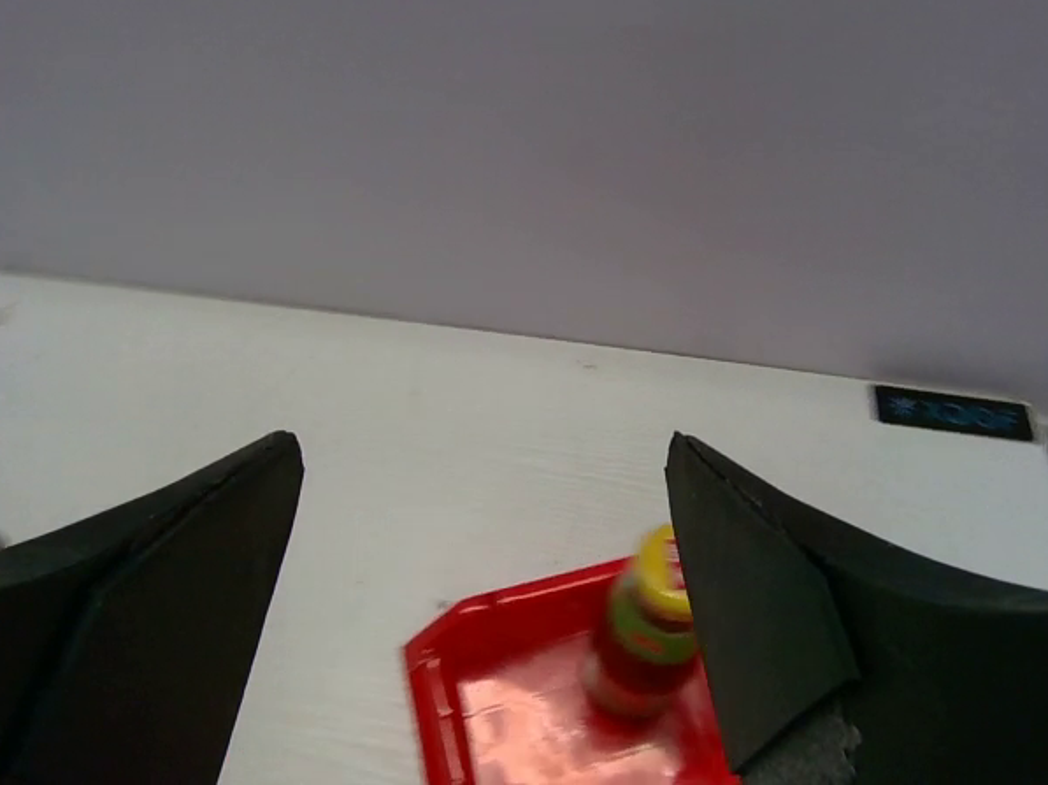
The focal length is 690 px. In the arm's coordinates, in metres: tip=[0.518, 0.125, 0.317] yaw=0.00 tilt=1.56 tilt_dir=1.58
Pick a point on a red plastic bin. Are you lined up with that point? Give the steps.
Red plastic bin: at (504, 713)
Spot straight below the gripper: (529, 731)
Offset right in the picture ≈ -0.013 m
Offset up in the picture ≈ 0.009 m
Picture right, in the arm's axes = (cos(yaw), sin(yaw)) = (cos(0.00), sin(0.00)) = (1.000, 0.000)
Picture up, in the arm's axes = (-sin(yaw), cos(yaw)) = (0.000, 1.000)
Move = offset right · picture right + offset up · picture up = -0.013 · (1.000, 0.000) + 0.009 · (0.000, 1.000) = (-0.013, 0.009) m
New position = tip + move = (0.518, 0.125) + (-0.013, 0.009) = (0.505, 0.134) m
Length of the move = √((-0.013)² + 0.009²) = 0.016 m
Lined up (within 0.02 m)? 0.016 < 0.02, so yes
